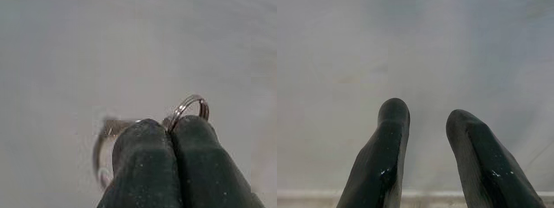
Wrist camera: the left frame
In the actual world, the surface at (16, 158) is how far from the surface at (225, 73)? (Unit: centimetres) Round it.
23cm

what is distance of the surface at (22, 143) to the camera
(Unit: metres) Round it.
0.36m

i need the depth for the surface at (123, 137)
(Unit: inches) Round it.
3in

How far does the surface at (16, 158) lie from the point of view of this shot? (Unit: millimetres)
375mm

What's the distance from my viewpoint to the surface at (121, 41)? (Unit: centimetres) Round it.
29cm

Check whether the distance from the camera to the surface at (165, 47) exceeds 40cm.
no

